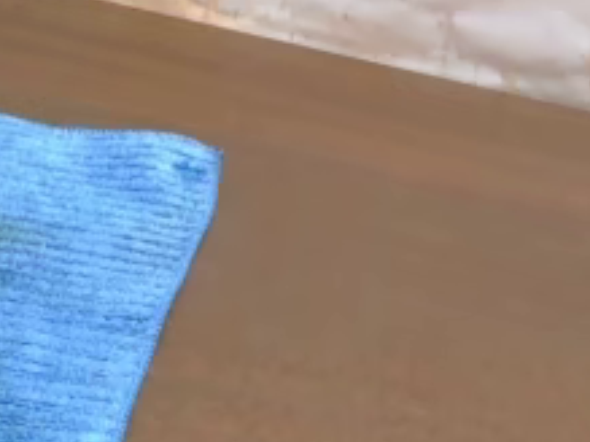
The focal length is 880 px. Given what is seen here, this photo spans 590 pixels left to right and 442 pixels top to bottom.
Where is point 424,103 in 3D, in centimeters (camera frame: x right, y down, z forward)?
(8.5, -7.6, 56.0)

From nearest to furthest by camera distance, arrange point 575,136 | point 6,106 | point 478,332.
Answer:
point 478,332, point 6,106, point 575,136

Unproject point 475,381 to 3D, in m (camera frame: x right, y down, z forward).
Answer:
(0.075, 0.066, 0.362)

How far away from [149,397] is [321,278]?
104mm

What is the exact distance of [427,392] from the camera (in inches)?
13.83

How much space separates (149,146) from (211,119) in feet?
0.198

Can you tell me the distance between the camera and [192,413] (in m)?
0.321

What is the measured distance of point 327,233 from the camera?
427 mm

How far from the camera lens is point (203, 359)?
34.3 centimetres

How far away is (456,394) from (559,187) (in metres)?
0.201

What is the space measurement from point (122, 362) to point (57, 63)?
0.774 ft

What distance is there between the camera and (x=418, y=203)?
1.521 feet

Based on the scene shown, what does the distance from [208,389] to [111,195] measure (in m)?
0.120

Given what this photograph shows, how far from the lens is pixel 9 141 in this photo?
1.406 ft

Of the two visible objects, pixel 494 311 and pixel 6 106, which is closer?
pixel 494 311

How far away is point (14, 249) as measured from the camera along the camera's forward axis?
370mm

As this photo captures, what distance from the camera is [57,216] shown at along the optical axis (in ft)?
1.290

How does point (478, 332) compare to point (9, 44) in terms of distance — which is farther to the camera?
point (9, 44)

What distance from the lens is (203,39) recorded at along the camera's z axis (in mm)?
574

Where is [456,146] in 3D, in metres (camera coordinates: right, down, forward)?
(0.099, -0.045, 0.523)

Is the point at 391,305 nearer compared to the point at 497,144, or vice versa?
the point at 391,305

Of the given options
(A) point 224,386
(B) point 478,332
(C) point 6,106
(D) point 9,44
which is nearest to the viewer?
(A) point 224,386

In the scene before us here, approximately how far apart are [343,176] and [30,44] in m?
0.203
